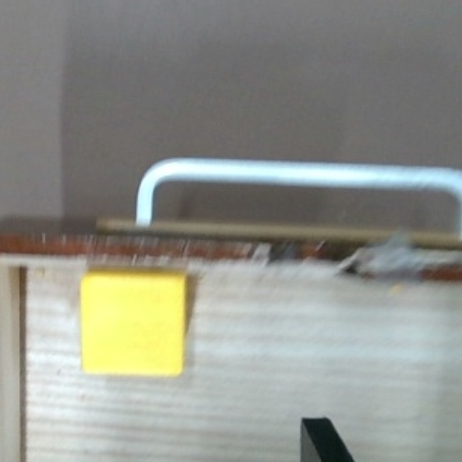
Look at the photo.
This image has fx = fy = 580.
<question>Estimate the yellow block's real width, not how big it looks in the image.
Options: 0.02 m | 0.01 m | 0.03 m | 0.05 m</question>
<answer>0.05 m</answer>
<question>Distance, the white handle @ (x=459, y=183) to the yellow block @ (x=132, y=308)?
Options: 0.37 m | 0.17 m</question>
<answer>0.17 m</answer>
